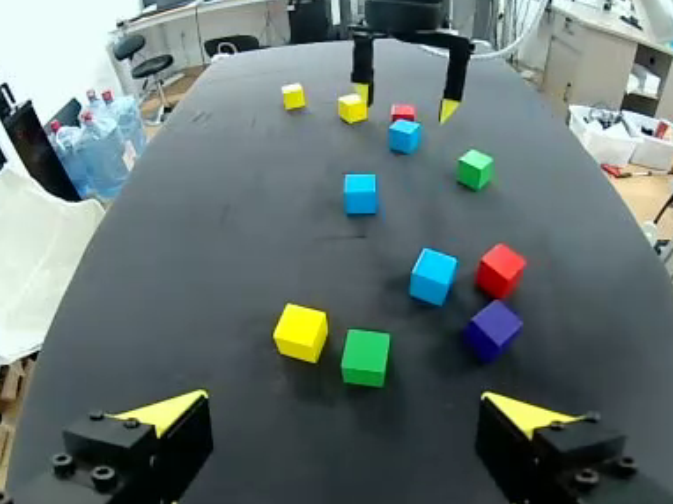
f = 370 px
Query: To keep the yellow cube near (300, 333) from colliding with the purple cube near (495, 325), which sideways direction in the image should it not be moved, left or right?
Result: right
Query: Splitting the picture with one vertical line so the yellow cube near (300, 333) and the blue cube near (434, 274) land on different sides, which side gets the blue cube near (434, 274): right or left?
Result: right
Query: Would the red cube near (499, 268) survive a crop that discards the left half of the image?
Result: yes
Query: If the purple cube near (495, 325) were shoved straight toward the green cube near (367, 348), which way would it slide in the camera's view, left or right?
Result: left
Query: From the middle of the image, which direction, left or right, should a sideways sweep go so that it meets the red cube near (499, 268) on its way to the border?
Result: right
